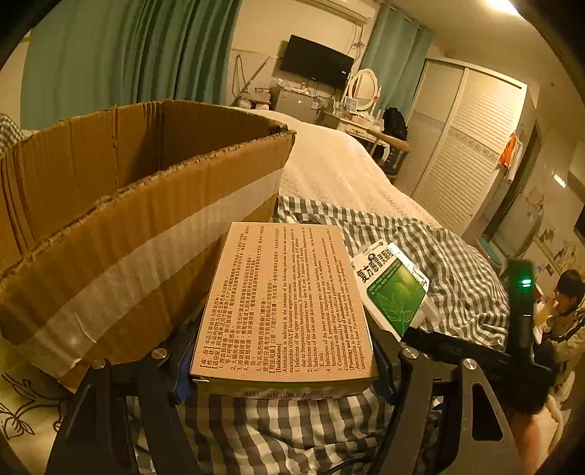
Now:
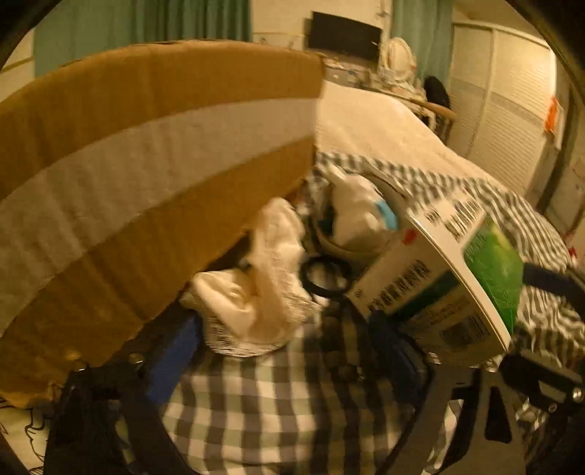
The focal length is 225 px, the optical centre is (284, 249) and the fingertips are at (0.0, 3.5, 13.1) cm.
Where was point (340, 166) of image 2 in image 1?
[294, 209]
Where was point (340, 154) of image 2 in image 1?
[295, 197]
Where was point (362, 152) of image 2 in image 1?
[313, 194]
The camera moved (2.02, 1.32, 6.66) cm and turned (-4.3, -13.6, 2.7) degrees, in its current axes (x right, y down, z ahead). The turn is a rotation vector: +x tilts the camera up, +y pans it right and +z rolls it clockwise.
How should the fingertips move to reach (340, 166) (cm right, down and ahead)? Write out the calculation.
In image 1: (294, 209)
Lens distortion: too large to triangulate
Depth ≈ 25.0 cm
Right of the camera ≈ 6.8 cm
Down from the camera ≈ -9.9 cm
Offset = (right, down, depth) - fingertips = (6.8, -9.9, 25.0) - (0.0, 3.5, 13.1) = (6.8, -13.4, 11.9) cm
Between the fingers? no
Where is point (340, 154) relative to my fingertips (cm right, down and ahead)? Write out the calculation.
In image 1: (295, 197)
Lens distortion: too large to triangulate
Depth ≈ 26.4 cm
Right of the camera ≈ 7.2 cm
Down from the camera ≈ -12.3 cm
Offset = (right, down, depth) - fingertips = (7.2, -12.3, 26.4) - (0.0, 3.5, 13.1) = (7.2, -15.8, 13.3) cm
Between the fingers? no
